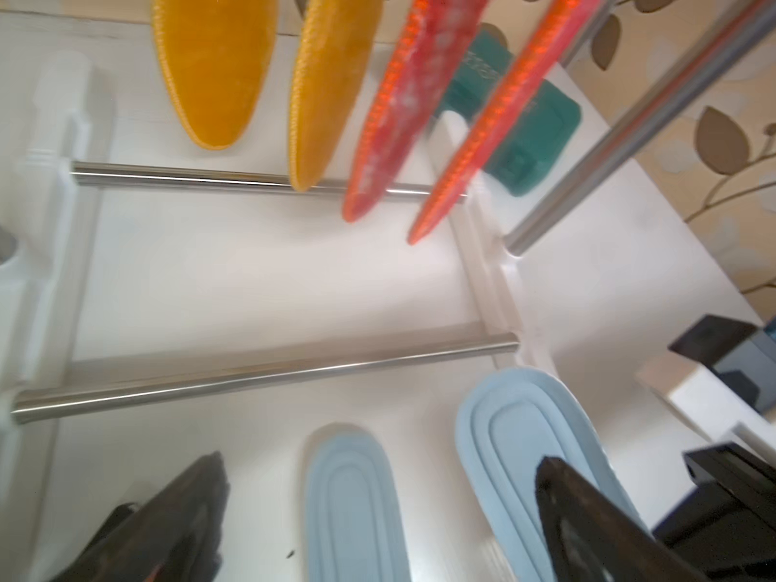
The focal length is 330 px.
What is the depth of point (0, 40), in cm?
30.7
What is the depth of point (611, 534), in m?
0.066
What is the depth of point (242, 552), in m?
0.201
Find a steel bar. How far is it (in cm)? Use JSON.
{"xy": [601, 162], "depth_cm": 22.2}
